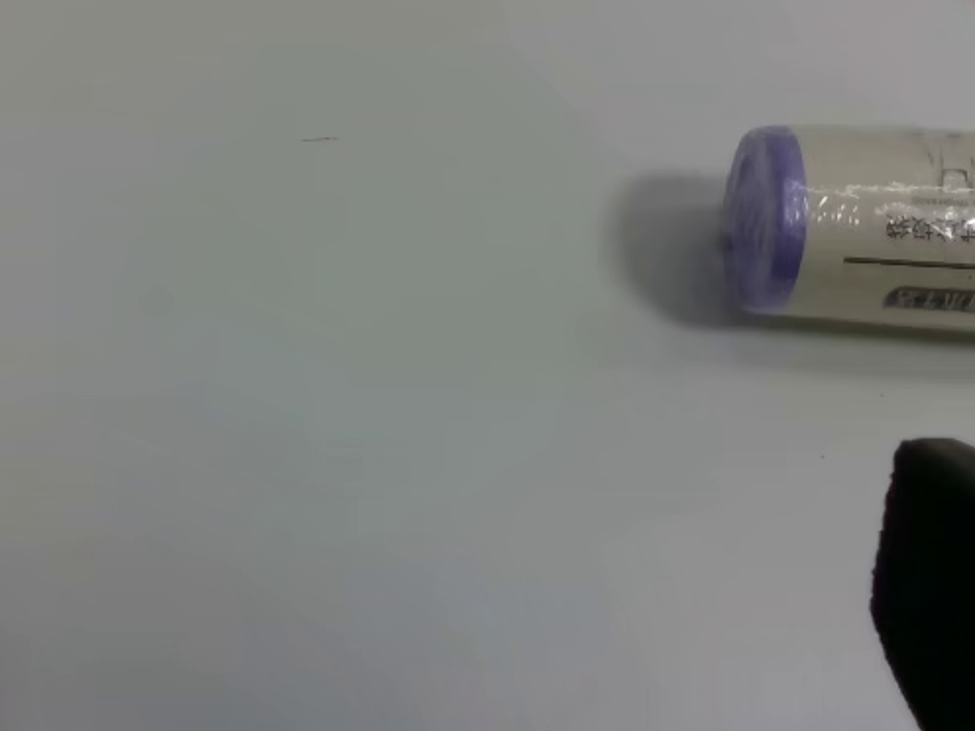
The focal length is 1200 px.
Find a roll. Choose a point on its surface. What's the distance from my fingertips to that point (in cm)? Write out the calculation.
Where the fingertips would meet: at (388, 545), depth ≈ 12.0 cm
Roll: at (860, 223), depth ≈ 36.0 cm
Forward = object depth - fingertip depth = 36.0 - 12.0 = 24.0 cm
Right of the fingertips ≈ 14.7 cm
Down from the fingertips ≈ -4.1 cm
Total distance = sqrt(forward^2 + right^2 + down^2) = sqrt(24.0^2 + 14.7^2 + (-4.1)^2) = 28.4 cm
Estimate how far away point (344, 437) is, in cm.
38.4
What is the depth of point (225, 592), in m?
0.355
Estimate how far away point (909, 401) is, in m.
0.395
